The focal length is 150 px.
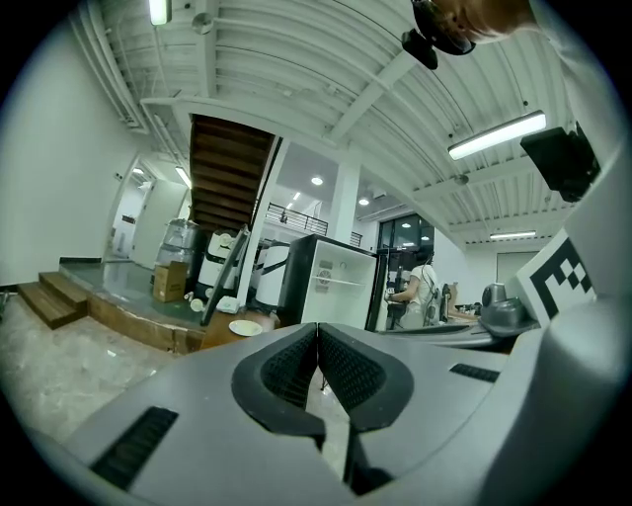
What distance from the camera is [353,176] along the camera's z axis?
87.48 inches

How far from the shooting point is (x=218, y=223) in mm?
3483

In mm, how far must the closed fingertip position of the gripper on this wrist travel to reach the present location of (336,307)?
1036

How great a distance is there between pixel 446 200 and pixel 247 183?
4759mm

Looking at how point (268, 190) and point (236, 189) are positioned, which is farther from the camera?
point (236, 189)

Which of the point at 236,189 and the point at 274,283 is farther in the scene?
the point at 236,189

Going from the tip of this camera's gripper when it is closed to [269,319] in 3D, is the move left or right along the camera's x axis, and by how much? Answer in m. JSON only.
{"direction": "left", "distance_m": 0.332}

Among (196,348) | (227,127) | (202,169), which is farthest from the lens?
(202,169)

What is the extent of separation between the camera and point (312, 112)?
175.8cm

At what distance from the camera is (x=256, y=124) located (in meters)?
1.77

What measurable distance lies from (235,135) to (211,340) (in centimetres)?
308.7

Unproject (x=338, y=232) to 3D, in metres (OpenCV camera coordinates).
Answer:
(0.298, -0.249, 2.044)

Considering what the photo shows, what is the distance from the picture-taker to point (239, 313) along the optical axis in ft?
2.97

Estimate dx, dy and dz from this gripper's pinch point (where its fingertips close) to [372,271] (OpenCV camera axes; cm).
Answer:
(36.1, 8.3, 83.0)

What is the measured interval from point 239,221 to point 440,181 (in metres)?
4.84

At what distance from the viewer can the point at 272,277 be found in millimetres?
2082

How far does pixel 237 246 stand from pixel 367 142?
8.549 feet

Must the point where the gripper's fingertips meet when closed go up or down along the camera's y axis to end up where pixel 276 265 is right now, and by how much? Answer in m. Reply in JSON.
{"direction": "down", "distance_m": 0.161}

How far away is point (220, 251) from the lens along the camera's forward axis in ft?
7.57

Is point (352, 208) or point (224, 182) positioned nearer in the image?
point (352, 208)

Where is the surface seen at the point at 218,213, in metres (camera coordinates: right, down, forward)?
(-2.458, -0.920, 3.291)

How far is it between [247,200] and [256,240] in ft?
6.12

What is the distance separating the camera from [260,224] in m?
1.89

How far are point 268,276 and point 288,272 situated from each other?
1273mm

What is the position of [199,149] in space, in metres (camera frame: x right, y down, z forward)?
(-2.351, -2.035, 2.195)

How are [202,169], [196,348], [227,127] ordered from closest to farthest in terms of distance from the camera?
1. [196,348]
2. [227,127]
3. [202,169]

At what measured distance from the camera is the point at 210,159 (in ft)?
7.62
